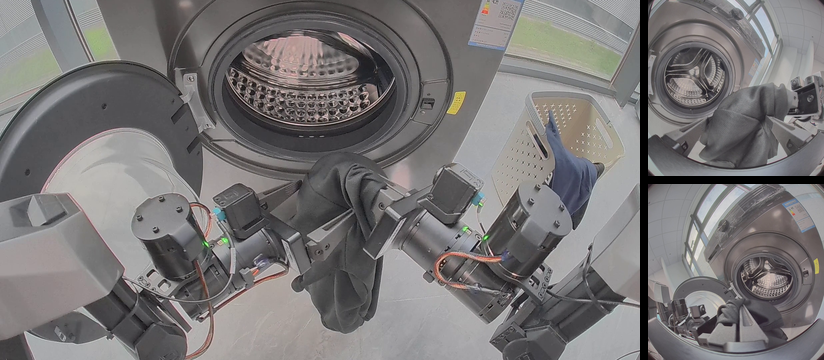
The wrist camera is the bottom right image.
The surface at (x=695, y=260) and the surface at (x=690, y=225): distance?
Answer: It's about 155 centimetres.
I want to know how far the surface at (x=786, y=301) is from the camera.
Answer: 21 centimetres.
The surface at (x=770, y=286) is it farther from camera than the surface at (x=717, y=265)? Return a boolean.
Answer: true
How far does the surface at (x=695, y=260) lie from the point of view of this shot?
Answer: 243 centimetres, roughly.
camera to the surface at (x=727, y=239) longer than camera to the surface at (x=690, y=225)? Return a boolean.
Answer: false
